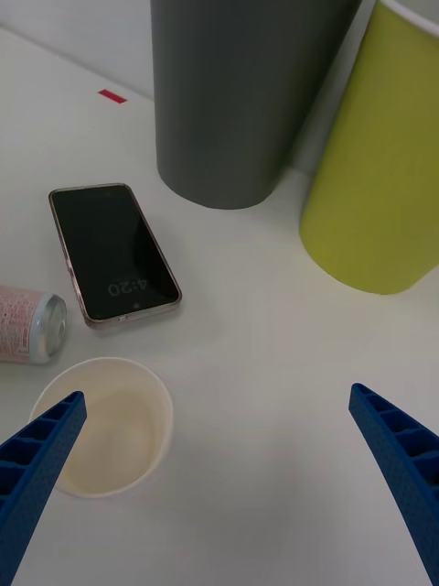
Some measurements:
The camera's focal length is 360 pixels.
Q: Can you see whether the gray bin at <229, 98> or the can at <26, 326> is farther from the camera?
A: gray bin
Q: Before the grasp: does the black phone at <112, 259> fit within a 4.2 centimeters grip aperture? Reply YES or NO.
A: NO
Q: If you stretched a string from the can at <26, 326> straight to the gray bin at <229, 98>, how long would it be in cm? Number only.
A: 25.2
